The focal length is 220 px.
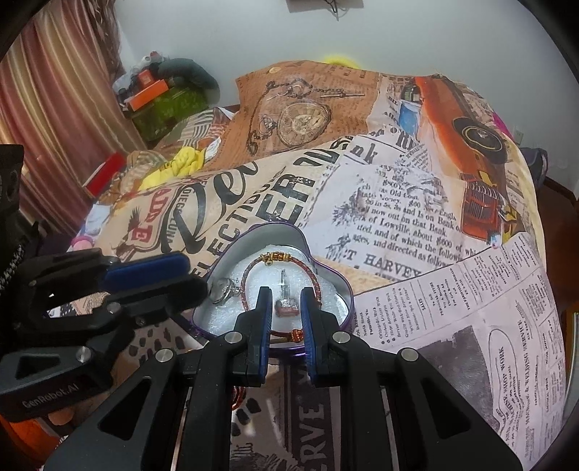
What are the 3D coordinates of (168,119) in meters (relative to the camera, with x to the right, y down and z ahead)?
(-0.738, -0.777, 1.165)

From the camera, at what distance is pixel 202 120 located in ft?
2.950

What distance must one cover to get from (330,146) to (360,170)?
0.099 m

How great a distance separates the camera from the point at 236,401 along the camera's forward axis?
111 millimetres

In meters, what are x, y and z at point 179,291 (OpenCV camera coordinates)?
(-0.049, 0.025, 0.097)

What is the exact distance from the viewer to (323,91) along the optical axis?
443 mm

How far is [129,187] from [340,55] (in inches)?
49.47

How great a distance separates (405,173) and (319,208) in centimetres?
10.5

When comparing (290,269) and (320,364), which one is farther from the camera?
(290,269)

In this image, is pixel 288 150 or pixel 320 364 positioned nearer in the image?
pixel 320 364

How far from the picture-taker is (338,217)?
7.92 inches

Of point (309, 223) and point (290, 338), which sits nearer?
point (290, 338)

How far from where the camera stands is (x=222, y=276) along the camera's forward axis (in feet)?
0.507

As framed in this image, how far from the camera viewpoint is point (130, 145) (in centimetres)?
137.8

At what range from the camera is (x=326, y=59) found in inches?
37.77

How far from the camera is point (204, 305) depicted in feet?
0.452

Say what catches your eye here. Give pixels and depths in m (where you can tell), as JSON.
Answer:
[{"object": "purple heart-shaped tin", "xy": [326, 268], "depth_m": 0.139}, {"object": "curtain", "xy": [47, 109]}, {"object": "small red-stone charm", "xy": [288, 307], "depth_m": 0.134}, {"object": "ring", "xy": [224, 290]}]

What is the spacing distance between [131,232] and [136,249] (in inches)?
1.79
